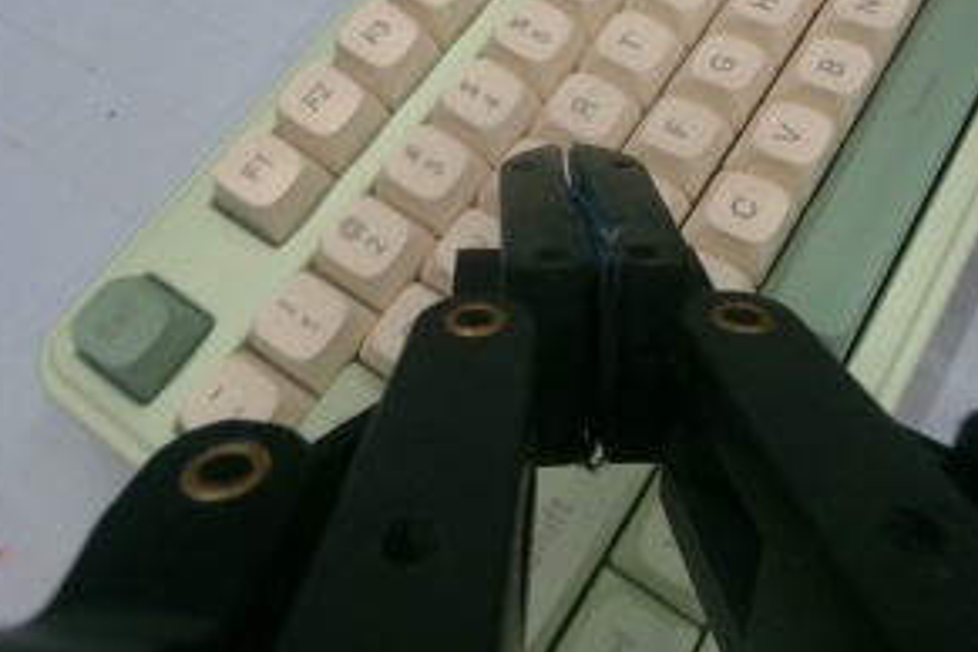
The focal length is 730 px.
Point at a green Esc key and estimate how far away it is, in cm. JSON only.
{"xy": [139, 334], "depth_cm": 13.0}
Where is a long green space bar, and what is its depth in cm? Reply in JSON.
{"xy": [925, 105], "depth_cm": 14.1}
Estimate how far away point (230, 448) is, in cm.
6.4
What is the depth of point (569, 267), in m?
0.085
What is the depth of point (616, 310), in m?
0.085
